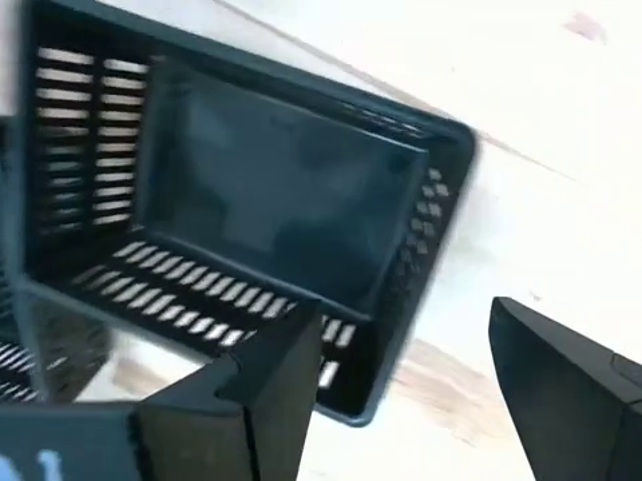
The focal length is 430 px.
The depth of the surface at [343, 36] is 7.2 inches.
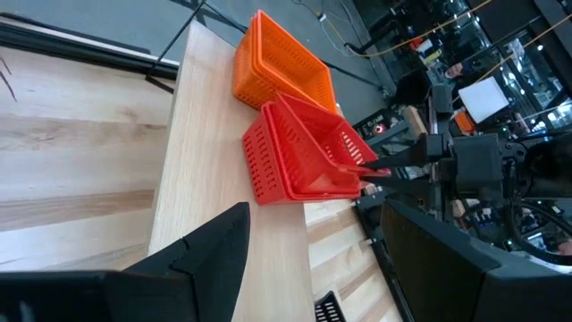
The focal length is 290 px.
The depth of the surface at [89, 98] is 15.5 inches.
